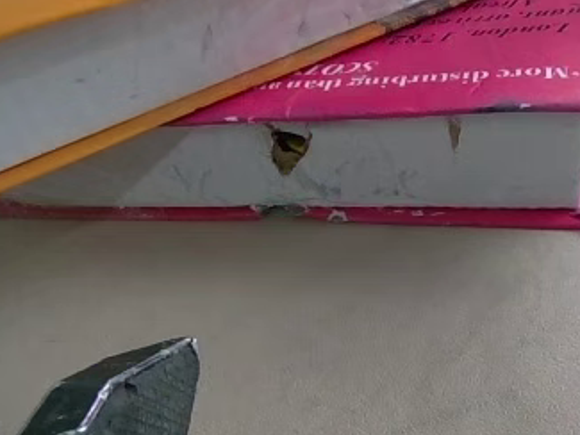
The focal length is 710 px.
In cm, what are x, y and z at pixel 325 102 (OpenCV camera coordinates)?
(0.8, -2.4, 14.9)

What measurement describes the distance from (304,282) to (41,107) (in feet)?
0.199

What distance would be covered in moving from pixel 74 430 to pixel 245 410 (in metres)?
0.059

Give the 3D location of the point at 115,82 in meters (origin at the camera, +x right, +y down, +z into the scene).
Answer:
(-0.034, -0.026, 0.146)

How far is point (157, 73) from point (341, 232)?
5.1cm

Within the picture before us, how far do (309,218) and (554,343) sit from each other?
6.5 centimetres

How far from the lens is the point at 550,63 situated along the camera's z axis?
142mm

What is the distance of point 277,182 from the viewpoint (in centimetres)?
16.2

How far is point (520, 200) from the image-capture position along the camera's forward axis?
0.147 metres

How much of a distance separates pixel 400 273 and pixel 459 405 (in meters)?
0.035

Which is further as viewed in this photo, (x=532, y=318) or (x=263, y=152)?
(x=263, y=152)

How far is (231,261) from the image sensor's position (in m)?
0.159

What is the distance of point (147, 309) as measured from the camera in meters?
0.152

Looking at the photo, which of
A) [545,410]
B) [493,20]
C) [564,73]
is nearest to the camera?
[545,410]

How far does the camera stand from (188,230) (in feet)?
0.559

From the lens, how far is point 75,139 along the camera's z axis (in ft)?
0.492

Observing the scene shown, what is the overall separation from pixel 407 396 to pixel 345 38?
8.4 centimetres

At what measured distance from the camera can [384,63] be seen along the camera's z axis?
157 millimetres

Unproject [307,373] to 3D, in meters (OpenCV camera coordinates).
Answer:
(0.003, 0.029, 0.130)

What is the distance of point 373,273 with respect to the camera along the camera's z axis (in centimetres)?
14.7

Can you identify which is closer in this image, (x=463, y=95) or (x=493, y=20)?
(x=463, y=95)

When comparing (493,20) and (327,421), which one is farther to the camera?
(493,20)

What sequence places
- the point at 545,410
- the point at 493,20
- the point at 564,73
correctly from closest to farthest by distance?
the point at 545,410 < the point at 564,73 < the point at 493,20
